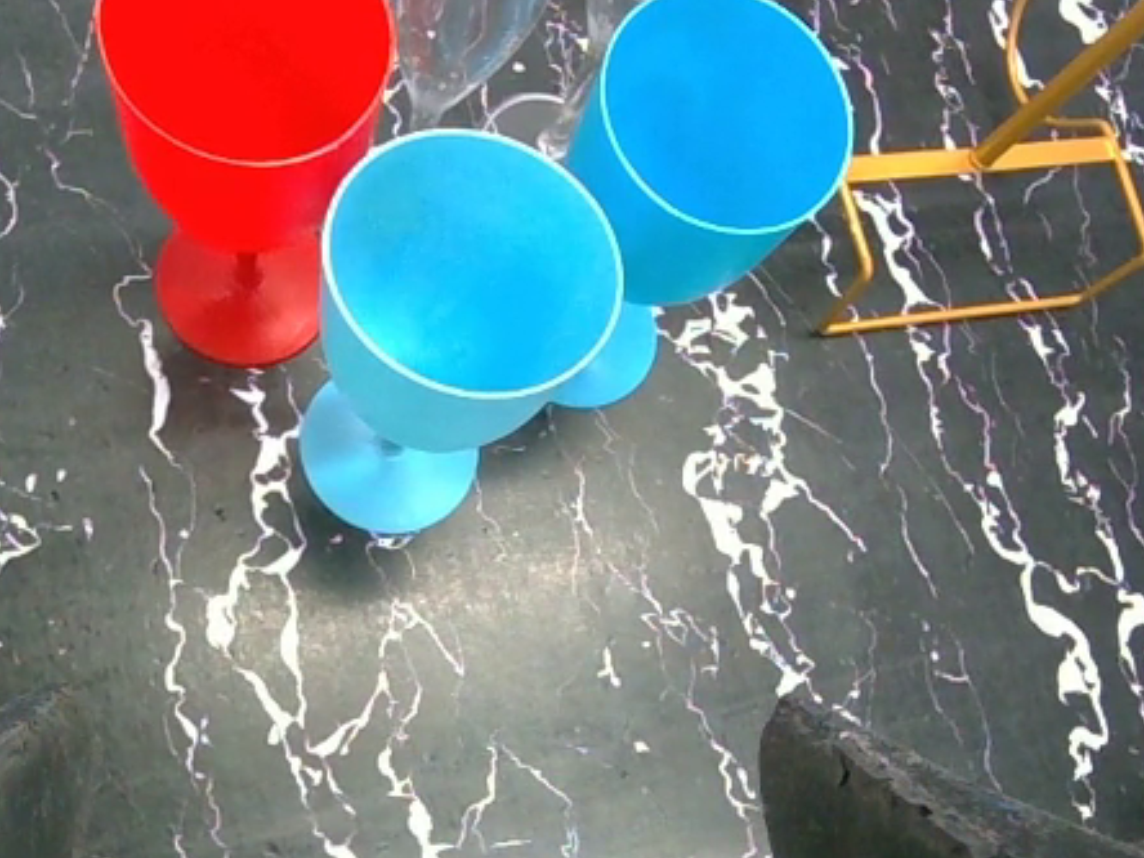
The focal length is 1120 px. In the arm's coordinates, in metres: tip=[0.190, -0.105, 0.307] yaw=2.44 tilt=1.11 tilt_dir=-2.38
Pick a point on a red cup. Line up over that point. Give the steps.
Red cup: pixel (246, 34)
Where the gripper would land: (284, 788)
Gap right in the image ~ -0.028 m
Gap up in the image ~ 0.232 m
Image right, in the arm's axes = (cos(yaw), sin(yaw)) = (cos(2.44), sin(2.44)) = (-0.764, 0.645)
Image up, in the arm's axes = (-sin(yaw), cos(yaw)) = (-0.645, -0.764)
Move = gap right * image right + gap up * image up = -0.028 * (-0.764, 0.645) + 0.232 * (-0.645, -0.764) = (-0.128, -0.195) m
Target = tip + move = (0.190, -0.105) + (-0.128, -0.195) = (0.062, -0.300) m
Distance to move = sqrt((-0.128)**2 + (-0.195)**2) = 0.233 m
Lined up before moving (within 0.02 m)? 0.233 >= 0.02, so no
